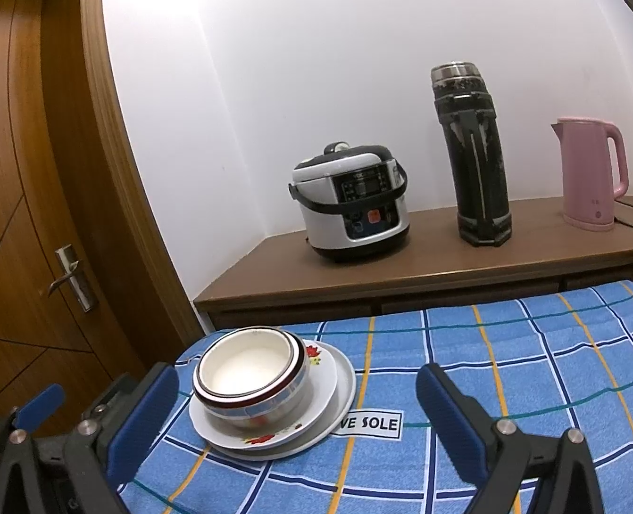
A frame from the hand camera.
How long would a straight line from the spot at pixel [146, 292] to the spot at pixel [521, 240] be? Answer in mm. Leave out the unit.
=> 721
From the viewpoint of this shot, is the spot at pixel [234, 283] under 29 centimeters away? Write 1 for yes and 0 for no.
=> 0
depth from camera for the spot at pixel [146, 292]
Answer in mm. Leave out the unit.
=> 487
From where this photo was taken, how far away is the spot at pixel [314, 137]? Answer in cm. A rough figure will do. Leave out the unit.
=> 77
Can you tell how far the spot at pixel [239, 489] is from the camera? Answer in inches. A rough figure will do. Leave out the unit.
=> 8
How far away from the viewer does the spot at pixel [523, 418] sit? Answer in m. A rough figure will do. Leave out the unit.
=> 0.20
